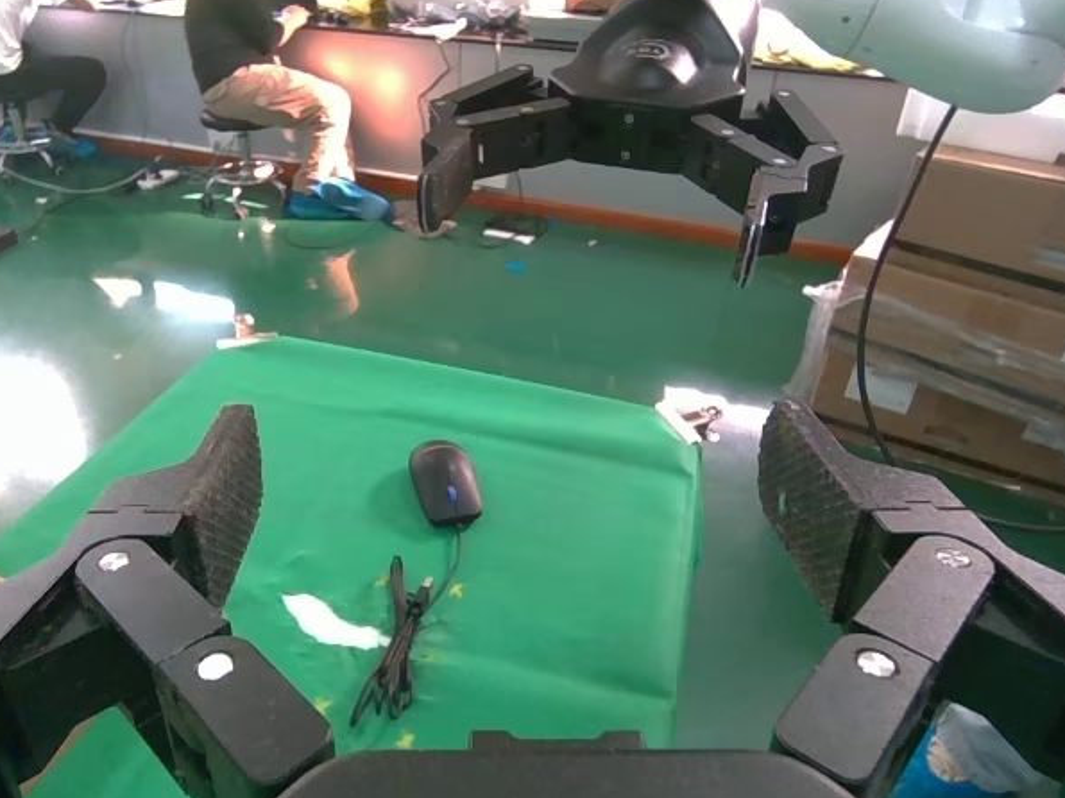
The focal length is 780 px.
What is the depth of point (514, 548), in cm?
68.6
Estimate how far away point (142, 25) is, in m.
3.675
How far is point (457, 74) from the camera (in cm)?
338.7
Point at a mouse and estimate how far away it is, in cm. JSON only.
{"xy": [444, 482], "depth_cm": 71.6}
